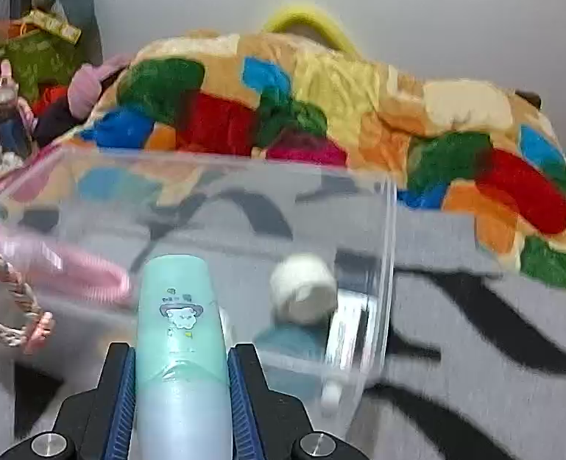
Input: depth from camera for the point at x=527, y=169
Output: That's 61.0 cm.
Input: How far does the point at x=71, y=16 lie from the point of view of this shot?
Output: Somewhere near 155.9 cm.
Input: How far does the point at x=126, y=425 lie from the point of view of this shot?
Output: Close to 8.7 cm.
Input: Tell me the distance between the camera and the point at x=314, y=444.
Output: 7.8 cm, roughly.
Input: Check whether the point at x=452, y=46 lies at a greater depth than the point at x=143, y=149. True or false?
Output: True
Input: Let me know the depth of the point at x=203, y=15.
Output: 164.1 cm or so.
Input: The point at x=203, y=15 from the point at x=143, y=149, distance?
Output: Approximately 118.1 cm.
